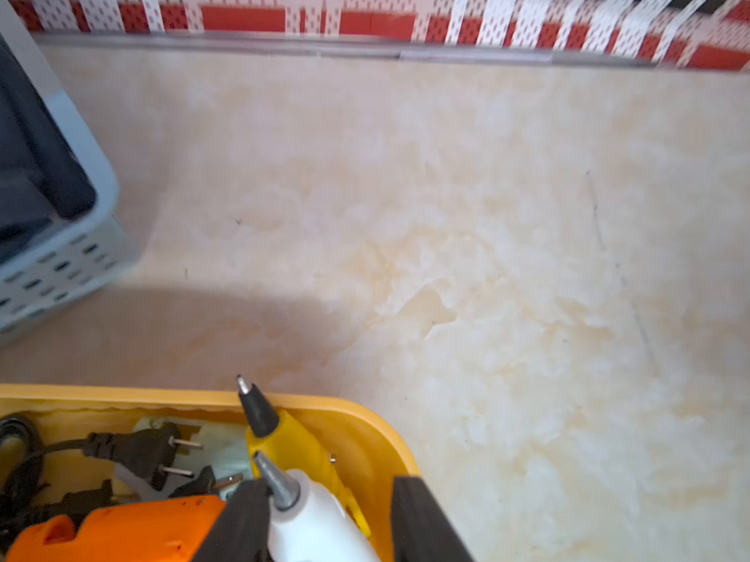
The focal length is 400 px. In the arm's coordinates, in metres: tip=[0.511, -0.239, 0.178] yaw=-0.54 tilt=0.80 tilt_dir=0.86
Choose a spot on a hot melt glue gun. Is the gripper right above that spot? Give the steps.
Hot melt glue gun: at (325, 544)
Where the gripper would land: (301, 469)
Offset right in the picture ≈ 0.009 m
Offset up in the picture ≈ -0.023 m
Picture right, in the arm's axes = (cos(yaw), sin(yaw)) = (cos(-0.54), sin(-0.54)) = (0.858, -0.514)
Picture up, in the arm's axes = (-sin(yaw), cos(yaw)) = (0.514, 0.858)
Move = offset right * picture right + offset up * picture up = 0.009 * (0.858, -0.514) + (-0.023) * (0.514, 0.858) = (-0.004, -0.024) m
Goal = tip + move = (0.511, -0.239) + (-0.004, -0.024) = (0.507, -0.263) m
Distance to move = sqrt((-0.004)^2 + (-0.024)^2) = 0.024 m
Lined up (within 0.02 m)? 0.024 >= 0.02, so no
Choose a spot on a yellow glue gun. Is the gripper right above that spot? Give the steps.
Yellow glue gun: at (287, 439)
Where the gripper would land: (301, 469)
Offset right in the picture ≈ -0.003 m
Offset up in the picture ≈ 0.009 m
Picture right, in the arm's axes = (cos(yaw), sin(yaw)) = (cos(-0.54), sin(-0.54)) = (0.858, -0.514)
Picture up, in the arm's axes = (-sin(yaw), cos(yaw)) = (0.514, 0.858)
Move = offset right * picture right + offset up * picture up = -0.003 * (0.858, -0.514) + 0.009 * (0.514, 0.858) = (0.002, 0.009) m
Goal = tip + move = (0.511, -0.239) + (0.002, 0.009) = (0.513, -0.230) m
Distance to move = sqrt(0.002^2 + 0.009^2) = 0.009 m
Lined up (within 0.02 m)? 0.009 < 0.02, so yes
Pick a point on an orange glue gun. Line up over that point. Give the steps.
Orange glue gun: at (107, 552)
Where the gripper would land: (301, 469)
Offset right in the picture ≈ -0.073 m
Offset up in the picture ≈ -0.031 m
Picture right, in the arm's axes = (cos(yaw), sin(yaw)) = (cos(-0.54), sin(-0.54)) = (0.858, -0.514)
Picture up, in the arm's axes = (-sin(yaw), cos(yaw)) = (0.514, 0.858)
Move = offset right * picture right + offset up * picture up = -0.073 * (0.858, -0.514) + (-0.031) * (0.514, 0.858) = (-0.079, 0.011) m
Goal = tip + move = (0.511, -0.239) + (-0.079, 0.011) = (0.432, -0.228) m
Distance to move = sqrt((-0.079)^2 + 0.011^2) = 0.080 m
Lined up to begin with (within 0.02 m)? 0.080 >= 0.02, so no
